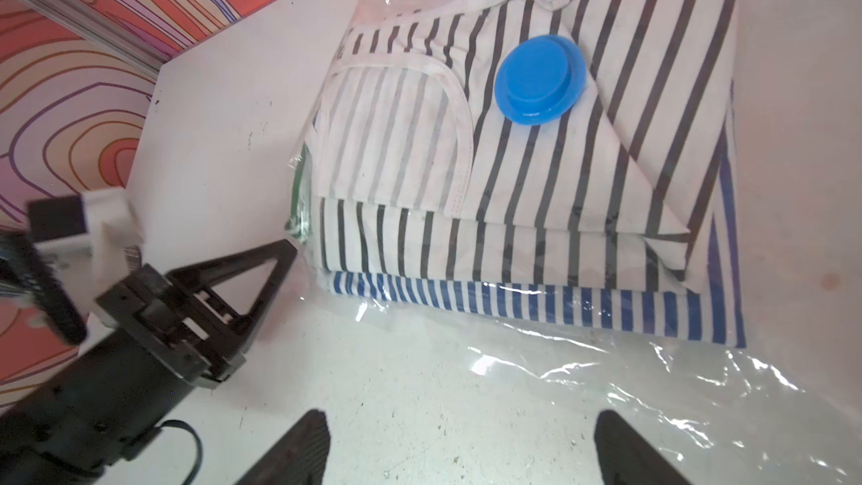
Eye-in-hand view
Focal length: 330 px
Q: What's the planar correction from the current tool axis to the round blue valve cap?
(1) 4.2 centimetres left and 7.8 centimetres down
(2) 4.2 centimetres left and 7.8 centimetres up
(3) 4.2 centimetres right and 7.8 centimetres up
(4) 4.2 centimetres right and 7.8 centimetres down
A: 3
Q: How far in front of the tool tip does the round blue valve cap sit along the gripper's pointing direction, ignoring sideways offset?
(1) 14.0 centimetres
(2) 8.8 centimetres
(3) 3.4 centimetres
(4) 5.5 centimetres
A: 1
